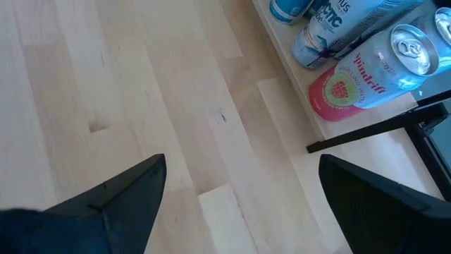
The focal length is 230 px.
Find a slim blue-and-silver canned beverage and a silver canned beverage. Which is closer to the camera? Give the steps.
Slim blue-and-silver canned beverage: pixel (287, 14), depth ≈ 32.8 cm
Silver canned beverage: pixel (434, 24), depth ≈ 22.8 cm
Compare the depths: 22.8 < 32.8
Closer: silver canned beverage
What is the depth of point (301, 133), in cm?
34.6
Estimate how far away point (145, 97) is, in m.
0.300
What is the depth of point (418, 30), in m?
0.218
